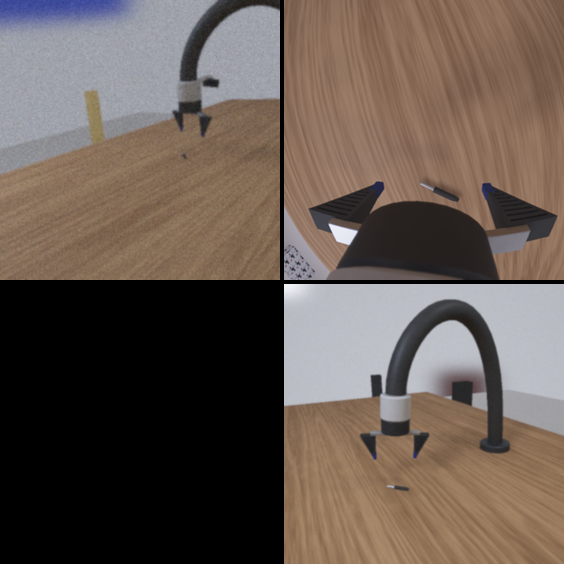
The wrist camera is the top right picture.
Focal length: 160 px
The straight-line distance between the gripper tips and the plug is 6.3 centimetres.
